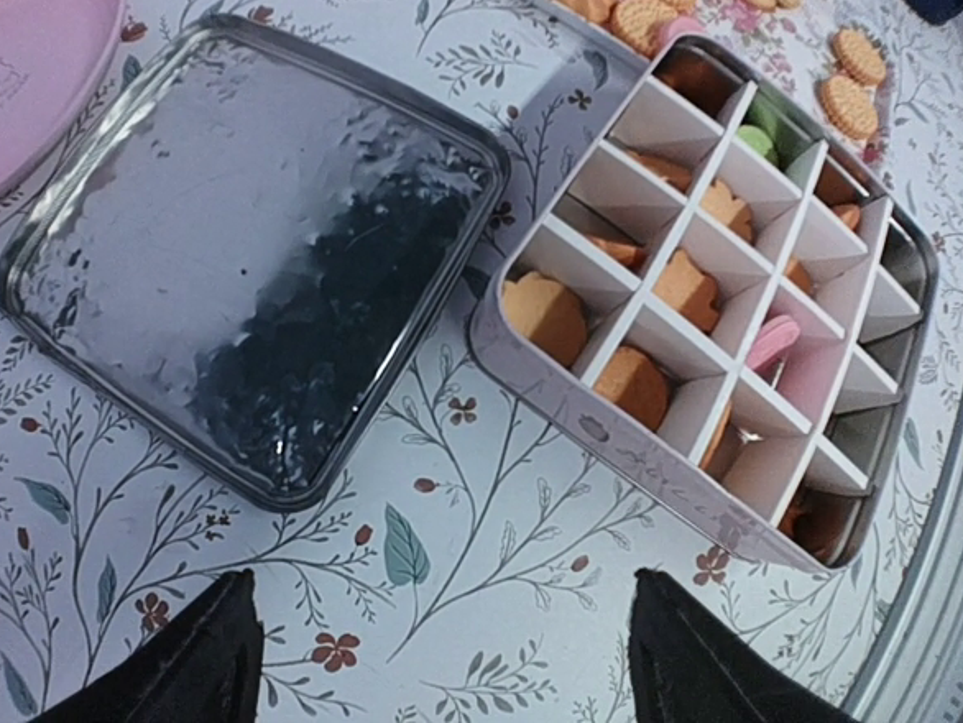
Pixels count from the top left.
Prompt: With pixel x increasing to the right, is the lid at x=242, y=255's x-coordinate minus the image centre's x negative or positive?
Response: negative

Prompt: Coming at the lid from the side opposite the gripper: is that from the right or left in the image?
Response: left

